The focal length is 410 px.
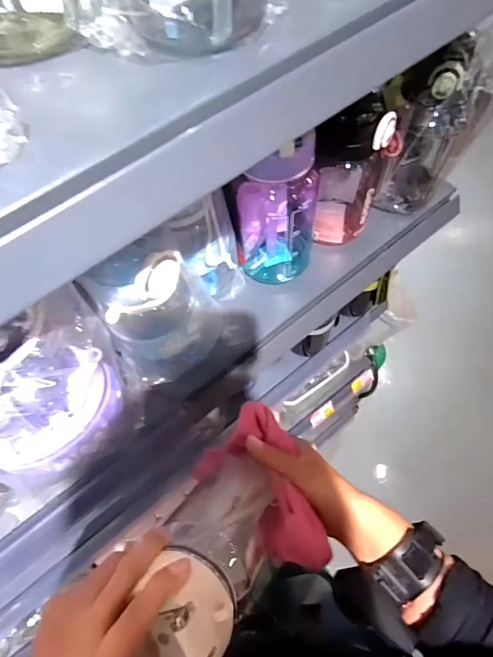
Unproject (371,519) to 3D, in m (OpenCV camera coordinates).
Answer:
(0.106, 0.163, 0.347)

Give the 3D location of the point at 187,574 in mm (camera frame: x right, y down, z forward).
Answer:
(-33, 139, 229)

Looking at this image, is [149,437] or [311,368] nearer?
[149,437]

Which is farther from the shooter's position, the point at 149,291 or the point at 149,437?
the point at 149,437

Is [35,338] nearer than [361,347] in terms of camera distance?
Yes

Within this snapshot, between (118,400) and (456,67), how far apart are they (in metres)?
0.435

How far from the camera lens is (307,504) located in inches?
13.86

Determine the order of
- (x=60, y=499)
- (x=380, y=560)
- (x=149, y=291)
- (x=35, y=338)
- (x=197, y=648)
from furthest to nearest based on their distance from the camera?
(x=60, y=499) → (x=380, y=560) → (x=149, y=291) → (x=35, y=338) → (x=197, y=648)

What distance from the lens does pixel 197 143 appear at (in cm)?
19.4

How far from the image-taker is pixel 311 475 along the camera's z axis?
1.183ft

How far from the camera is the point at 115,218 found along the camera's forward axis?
18.7 cm

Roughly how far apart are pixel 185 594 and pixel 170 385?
23.9cm

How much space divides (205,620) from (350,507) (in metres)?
0.172

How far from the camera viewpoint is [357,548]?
35.0cm

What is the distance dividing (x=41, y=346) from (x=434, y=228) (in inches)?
19.73

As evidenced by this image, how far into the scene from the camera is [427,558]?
33.5cm

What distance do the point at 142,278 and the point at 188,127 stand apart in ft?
0.425

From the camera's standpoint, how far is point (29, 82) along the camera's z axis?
206 mm

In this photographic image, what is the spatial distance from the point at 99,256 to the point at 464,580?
1.197 feet

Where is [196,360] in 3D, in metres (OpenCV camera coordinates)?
(-0.055, 0.036, 0.449)

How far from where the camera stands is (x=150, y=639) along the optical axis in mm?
228

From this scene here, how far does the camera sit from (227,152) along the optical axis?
0.661 feet

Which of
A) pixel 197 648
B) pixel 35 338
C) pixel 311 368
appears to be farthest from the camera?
pixel 311 368
